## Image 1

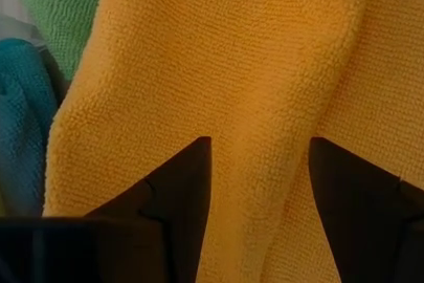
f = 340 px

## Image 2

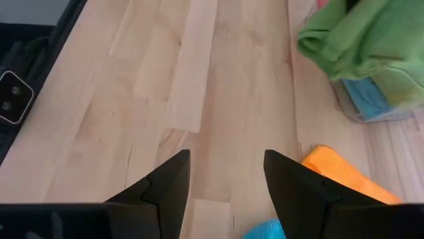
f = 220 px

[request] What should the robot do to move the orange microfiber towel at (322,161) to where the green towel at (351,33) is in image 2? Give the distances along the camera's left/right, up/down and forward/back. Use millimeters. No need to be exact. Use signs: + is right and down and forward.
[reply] [2, -145, -56]
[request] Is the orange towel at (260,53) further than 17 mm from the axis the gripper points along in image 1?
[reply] yep
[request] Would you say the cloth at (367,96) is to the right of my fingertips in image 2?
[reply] yep
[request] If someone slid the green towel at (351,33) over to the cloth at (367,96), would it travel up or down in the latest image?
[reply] down
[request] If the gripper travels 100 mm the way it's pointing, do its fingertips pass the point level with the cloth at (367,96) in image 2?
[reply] nope
